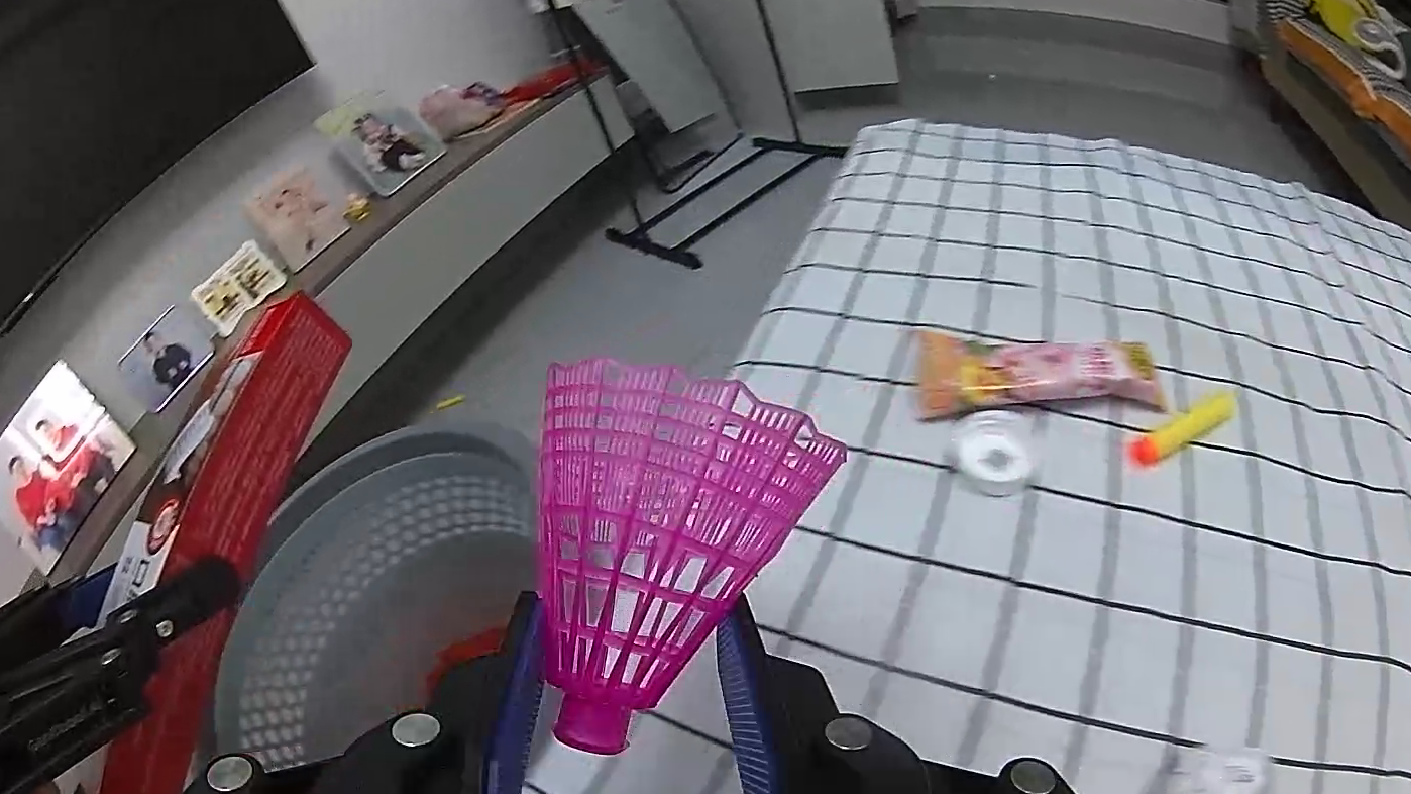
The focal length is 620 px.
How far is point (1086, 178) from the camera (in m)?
0.338
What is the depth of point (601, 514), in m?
0.104
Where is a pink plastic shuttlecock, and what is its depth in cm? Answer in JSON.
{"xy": [674, 482], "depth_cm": 10.1}
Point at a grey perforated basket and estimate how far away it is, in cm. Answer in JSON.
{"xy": [405, 551], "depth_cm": 42.3}
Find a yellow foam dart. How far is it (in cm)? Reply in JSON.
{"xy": [1157, 451], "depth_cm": 19.8}
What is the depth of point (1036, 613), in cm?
19.0
